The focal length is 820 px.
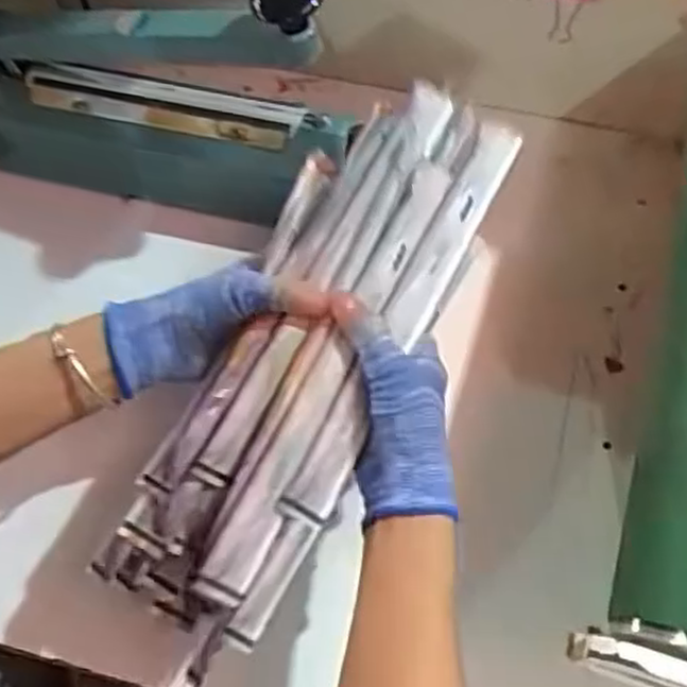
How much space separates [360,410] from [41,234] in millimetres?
398

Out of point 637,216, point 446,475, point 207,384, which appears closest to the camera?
point 446,475

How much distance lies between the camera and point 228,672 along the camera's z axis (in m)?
0.506

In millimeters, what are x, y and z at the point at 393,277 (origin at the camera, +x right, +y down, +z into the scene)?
(30, -40, 489)

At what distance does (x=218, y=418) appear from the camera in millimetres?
461

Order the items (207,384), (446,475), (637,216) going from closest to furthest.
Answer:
(446,475), (207,384), (637,216)

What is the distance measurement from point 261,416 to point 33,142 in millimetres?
351

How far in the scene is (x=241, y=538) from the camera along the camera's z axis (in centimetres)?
42.8

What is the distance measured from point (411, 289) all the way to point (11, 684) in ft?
1.149

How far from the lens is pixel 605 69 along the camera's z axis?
0.639 metres

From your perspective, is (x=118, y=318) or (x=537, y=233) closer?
(x=118, y=318)

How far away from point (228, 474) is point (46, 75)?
367mm

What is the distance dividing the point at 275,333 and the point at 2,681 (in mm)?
283

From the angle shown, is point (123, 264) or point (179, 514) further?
point (123, 264)

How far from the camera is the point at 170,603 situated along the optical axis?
1.550ft

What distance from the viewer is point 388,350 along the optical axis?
1.483 feet

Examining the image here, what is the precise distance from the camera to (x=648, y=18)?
1.915ft

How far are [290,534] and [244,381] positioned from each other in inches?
3.49

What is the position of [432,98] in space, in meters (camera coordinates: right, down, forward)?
(0.057, -0.158, 0.517)

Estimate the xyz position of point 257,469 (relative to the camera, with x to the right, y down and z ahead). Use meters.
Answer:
(-0.046, 0.068, 0.446)

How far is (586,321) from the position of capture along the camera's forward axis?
1.991 feet

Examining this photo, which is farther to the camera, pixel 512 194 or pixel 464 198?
pixel 512 194

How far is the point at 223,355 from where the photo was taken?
48.2 centimetres
